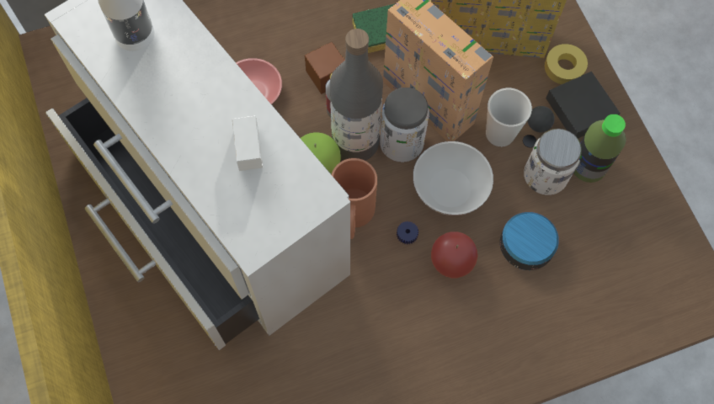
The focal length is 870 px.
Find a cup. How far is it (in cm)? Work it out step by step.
Position in the image: (507, 113)
Opposite edges: (507, 145), (511, 88)
Size in pixels = √((511 - 507)² + (145 - 88)²) = 57 px
True size ≈ 9.1 cm
Distance = focal length × true size / size in pixels = 870 × 9.1 / 57 = 138.9 cm
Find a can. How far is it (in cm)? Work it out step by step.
Position in the image: (529, 241)
Opposite edges: (516, 267), (541, 215)
Size in pixels = √((541 - 516)² + (267 - 215)²) = 58 px
True size ≈ 8.9 cm
Distance = focal length × true size / size in pixels = 870 × 8.9 / 58 = 133.5 cm
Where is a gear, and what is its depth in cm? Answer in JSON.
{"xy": [408, 236], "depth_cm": 132.7}
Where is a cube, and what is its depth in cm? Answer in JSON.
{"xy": [322, 65], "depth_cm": 139.8}
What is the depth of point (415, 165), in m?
1.337
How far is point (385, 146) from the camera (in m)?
1.363
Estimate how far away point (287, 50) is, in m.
1.468
